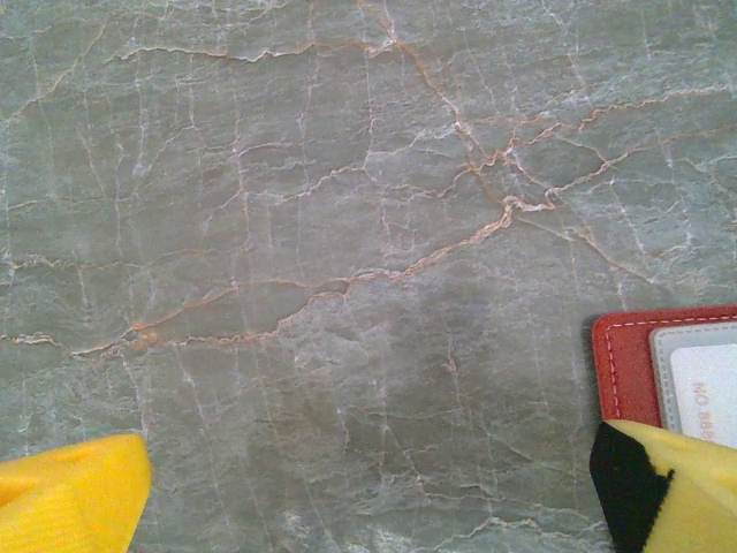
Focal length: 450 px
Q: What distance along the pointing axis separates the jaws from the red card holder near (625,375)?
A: 30 millimeters
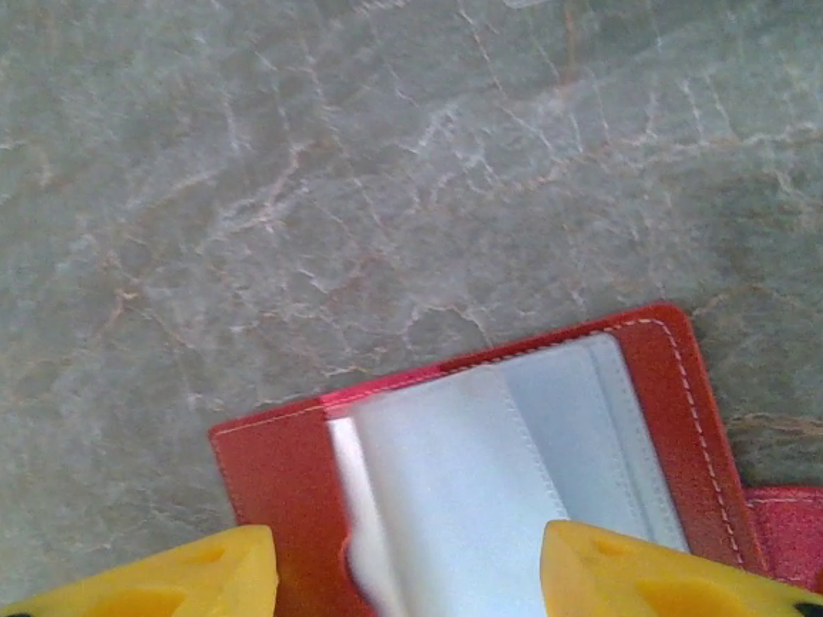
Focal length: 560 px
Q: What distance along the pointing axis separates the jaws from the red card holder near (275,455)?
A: 78 millimeters
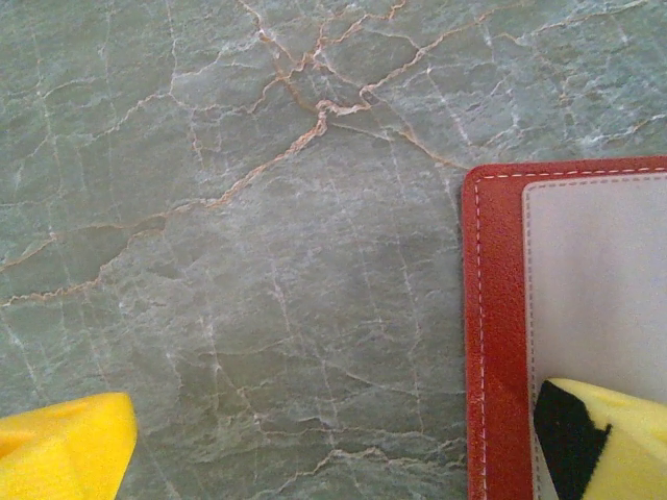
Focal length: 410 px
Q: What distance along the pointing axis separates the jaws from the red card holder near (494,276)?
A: 19 millimeters
